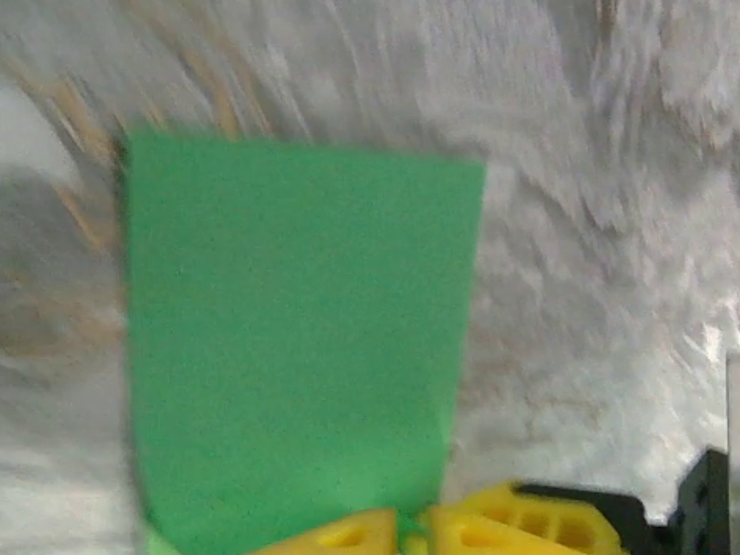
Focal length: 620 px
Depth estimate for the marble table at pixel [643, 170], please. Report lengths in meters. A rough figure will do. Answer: about 0.26 m
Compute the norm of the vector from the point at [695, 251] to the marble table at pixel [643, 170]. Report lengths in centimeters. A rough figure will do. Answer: about 8 cm
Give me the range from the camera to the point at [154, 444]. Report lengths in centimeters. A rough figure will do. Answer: about 13 cm
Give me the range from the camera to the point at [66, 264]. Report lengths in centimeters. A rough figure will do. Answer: about 12 cm
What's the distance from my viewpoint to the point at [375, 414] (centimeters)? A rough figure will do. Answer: about 17 cm
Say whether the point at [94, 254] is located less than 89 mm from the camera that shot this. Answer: no
